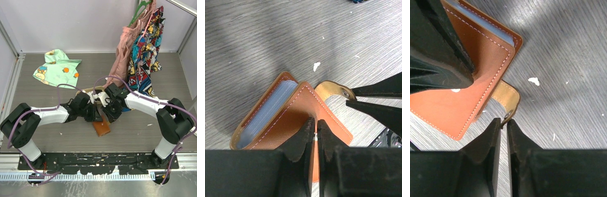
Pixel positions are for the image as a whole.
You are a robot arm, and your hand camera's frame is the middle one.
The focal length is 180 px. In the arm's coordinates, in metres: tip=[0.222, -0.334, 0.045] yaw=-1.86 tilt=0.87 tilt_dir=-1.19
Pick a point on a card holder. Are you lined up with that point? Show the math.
Card holder: pixel (301, 108)
Spot straight below the gripper: (293, 109)
Error right in the picture ≈ -0.013 m, ignoring height (the point only appears right of the landing spot because of the viewpoint)
Error up in the picture ≈ 0.015 m
Picture right, in the arm's axes = (cos(yaw), sin(yaw)) = (cos(-1.86), sin(-1.86)) = (-0.285, -0.958)
Picture up, in the arm's axes = (-sin(yaw), cos(yaw)) = (0.958, -0.285)
Move = error right × picture right + error up × picture up = -0.013 × (-0.285, -0.958) + 0.015 × (0.958, -0.285) = (0.018, 0.008) m
Target = tip + move = (0.222, -0.334) + (0.018, 0.008) = (0.240, -0.326) m
Length of the move = √(0.018² + 0.008²) = 0.01970 m
Lined up (within 0.02 m)? 0.01970 < 0.02, so yes
